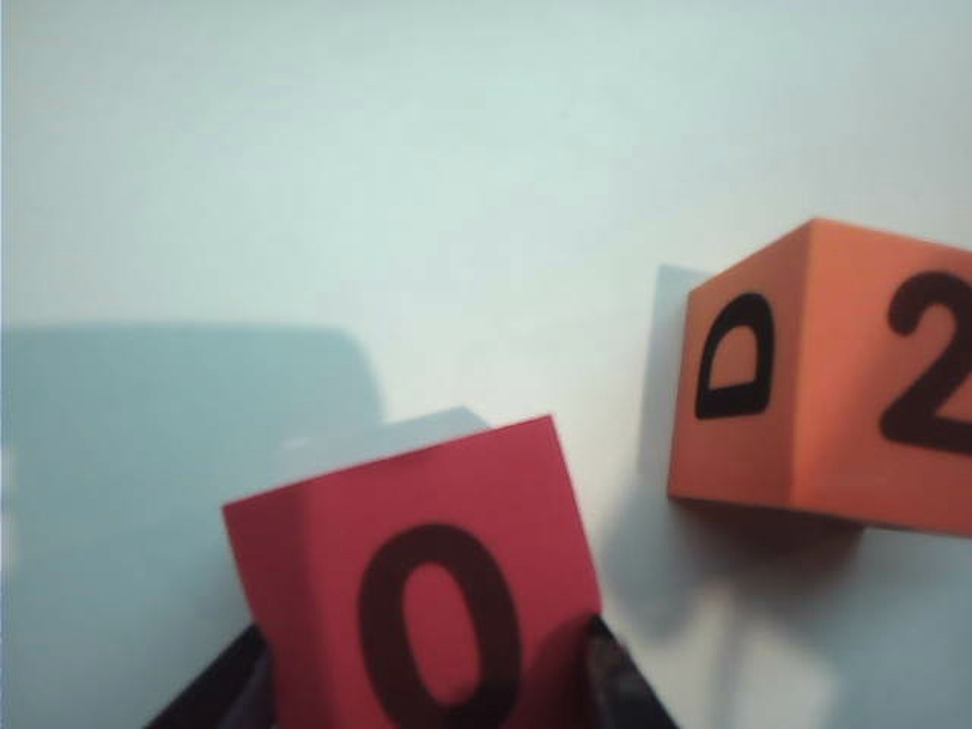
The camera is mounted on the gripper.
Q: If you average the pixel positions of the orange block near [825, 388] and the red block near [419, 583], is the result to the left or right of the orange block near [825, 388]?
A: left
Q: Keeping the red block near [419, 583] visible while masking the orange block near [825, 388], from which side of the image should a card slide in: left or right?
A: right
